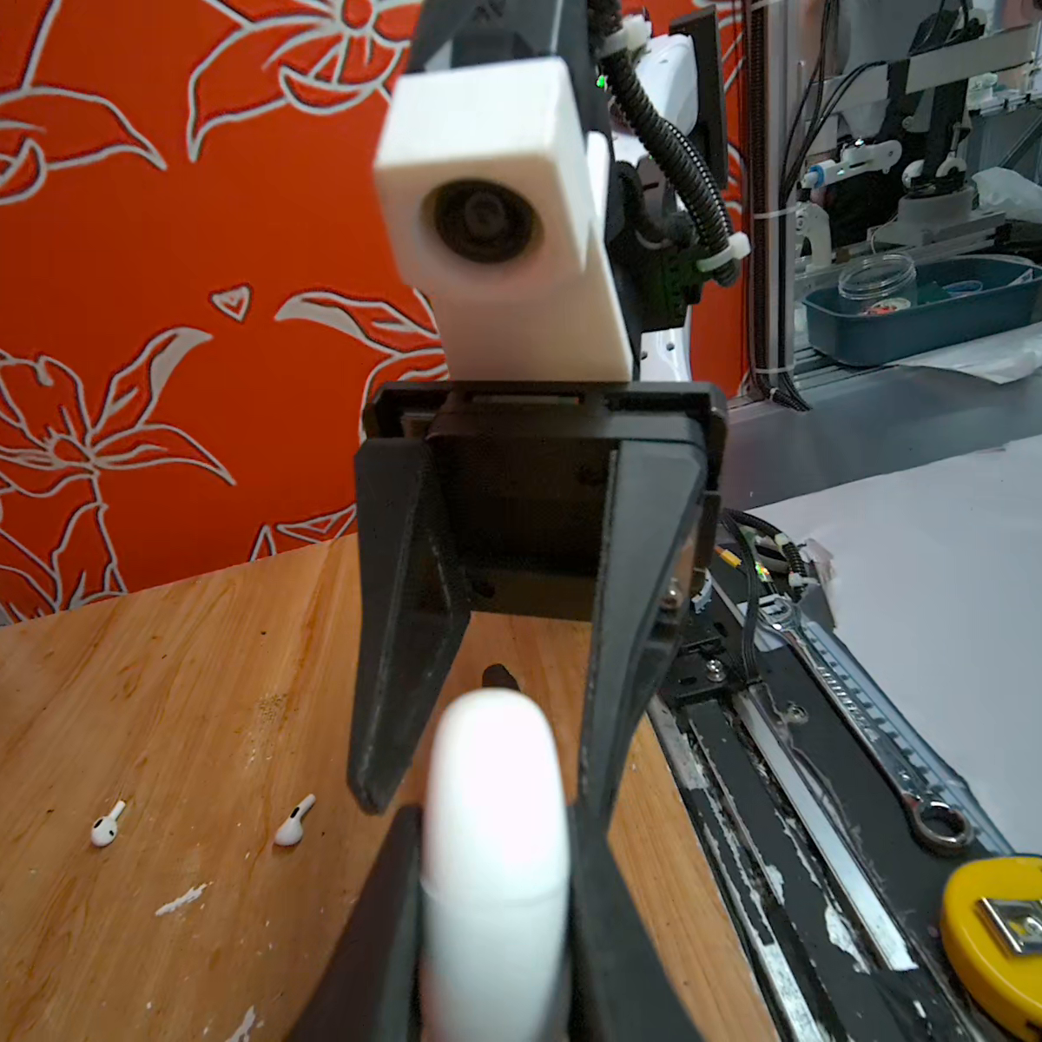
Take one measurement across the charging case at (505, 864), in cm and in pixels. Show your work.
Real span: about 1.9 cm
Opposite edges: (421, 864), (570, 864)
Apparent span = 570 - 421 = 149 px
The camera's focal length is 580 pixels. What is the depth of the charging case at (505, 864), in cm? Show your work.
Depth = focal length * real span / apparent span = 580 * 1.9 / 149 = 7.4 cm
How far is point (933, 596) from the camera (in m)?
0.40
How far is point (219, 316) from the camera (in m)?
0.63
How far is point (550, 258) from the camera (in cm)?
11.0
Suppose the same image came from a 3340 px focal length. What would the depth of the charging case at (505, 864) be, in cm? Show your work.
Depth = focal length * real span / apparent span = 3340 * 1.9 / 149 = 42.6 cm
